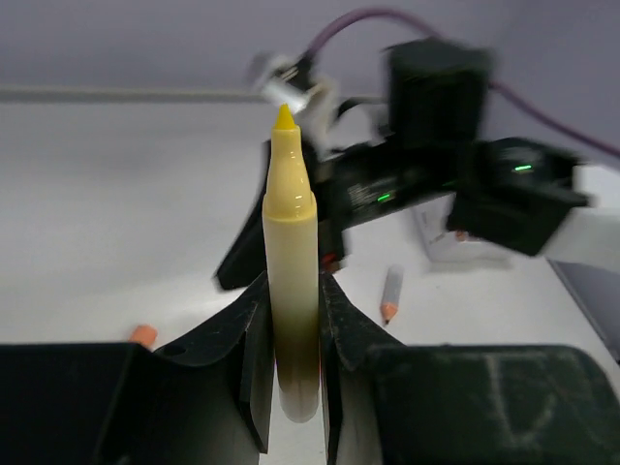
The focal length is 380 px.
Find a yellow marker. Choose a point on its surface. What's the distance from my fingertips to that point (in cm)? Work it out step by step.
Where the fingertips would meet: pixel (297, 279), depth ≈ 14.9 cm
Yellow marker: pixel (289, 203), depth ≈ 9.7 cm
Ahead = object depth - fingertip depth = 9.7 - 14.9 = -5.2 cm
Right of the fingertips ≈ 0.0 cm
Down from the fingertips ≈ -2.5 cm
Total distance = sqrt(ahead^2 + right^2 + down^2) = sqrt((-5.2)^2 + 0.0^2 + (-2.5)^2) = 5.8 cm
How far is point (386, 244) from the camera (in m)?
0.63
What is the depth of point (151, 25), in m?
0.53
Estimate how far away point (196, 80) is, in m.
0.64
